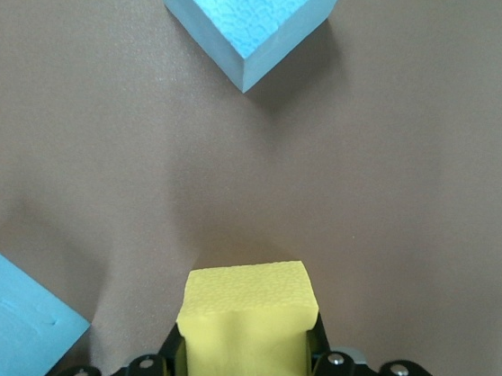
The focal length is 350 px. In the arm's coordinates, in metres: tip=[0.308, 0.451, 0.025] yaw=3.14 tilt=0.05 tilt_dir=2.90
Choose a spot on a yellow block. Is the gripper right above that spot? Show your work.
Yellow block: at (246, 317)
Spot straight below the gripper: (250, 328)
Error right in the image: about -0.001 m
Error up in the image: about 0.021 m
Image right, in the arm's axes = (cos(yaw), sin(yaw)) = (cos(3.14), sin(3.14)) = (-1.000, 0.002)
Image up, in the arm's axes = (-sin(yaw), cos(yaw)) = (-0.002, -1.000)
Move = error right * image right + error up * image up = -0.001 * (-1.000, 0.002) + 0.021 * (-0.002, -1.000) = (0.001, -0.021) m
Goal = tip + move = (0.308, 0.451) + (0.001, -0.021) = (0.309, 0.430) m
Length of the move = sqrt(0.001^2 + (-0.021)^2) = 0.021 m
Lined up (within 0.02 m)? 0.021 >= 0.02, so no
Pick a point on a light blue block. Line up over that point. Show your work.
Light blue block: at (247, 25)
Spot straight below the gripper: (250, 328)
Error right in the image: about 0.002 m
Error up in the image: about 0.125 m
Image right, in the arm's axes = (cos(yaw), sin(yaw)) = (cos(3.14), sin(3.14)) = (-1.000, 0.002)
Image up, in the arm's axes = (-sin(yaw), cos(yaw)) = (-0.002, -1.000)
Move = error right * image right + error up * image up = 0.002 * (-1.000, 0.002) + 0.125 * (-0.002, -1.000) = (-0.002, -0.125) m
Goal = tip + move = (0.308, 0.451) + (-0.002, -0.125) = (0.306, 0.326) m
Length of the move = sqrt((-0.002)^2 + (-0.125)^2) = 0.125 m
Already lined up (within 0.02 m)? 0.125 >= 0.02, so no
